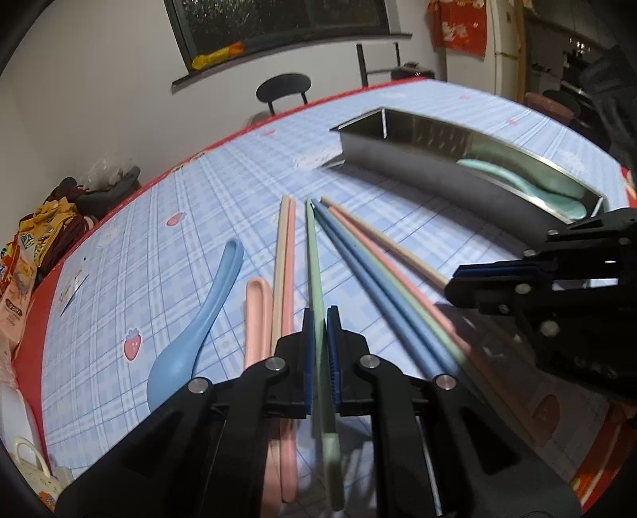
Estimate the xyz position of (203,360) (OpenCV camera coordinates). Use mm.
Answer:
(-74, 67, 136)

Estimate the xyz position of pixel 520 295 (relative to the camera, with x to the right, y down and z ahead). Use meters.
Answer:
(0.085, 0.017, 0.076)

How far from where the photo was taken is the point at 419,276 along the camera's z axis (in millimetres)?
147

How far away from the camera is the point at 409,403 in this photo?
5.8 centimetres

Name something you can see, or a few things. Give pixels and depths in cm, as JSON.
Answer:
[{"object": "green chopstick", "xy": [312, 255], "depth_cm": 17.1}, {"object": "pink spoon", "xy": [254, 314], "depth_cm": 14.2}, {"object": "blue spoon", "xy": [199, 318], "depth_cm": 14.9}]

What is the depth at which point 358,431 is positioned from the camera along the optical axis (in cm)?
9.6

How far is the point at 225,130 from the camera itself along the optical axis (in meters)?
1.018

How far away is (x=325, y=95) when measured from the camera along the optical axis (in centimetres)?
117.6

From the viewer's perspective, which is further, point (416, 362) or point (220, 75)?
point (220, 75)

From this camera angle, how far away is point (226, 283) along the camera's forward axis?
0.167 meters

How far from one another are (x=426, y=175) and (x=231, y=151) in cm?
31.5

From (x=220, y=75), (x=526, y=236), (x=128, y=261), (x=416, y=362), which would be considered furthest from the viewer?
(x=220, y=75)

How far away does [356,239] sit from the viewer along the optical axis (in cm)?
17.3

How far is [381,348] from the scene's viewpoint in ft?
0.402

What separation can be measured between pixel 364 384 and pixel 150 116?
1.219 meters

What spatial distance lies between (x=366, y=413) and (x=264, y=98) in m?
1.134

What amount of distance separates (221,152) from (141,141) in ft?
2.728
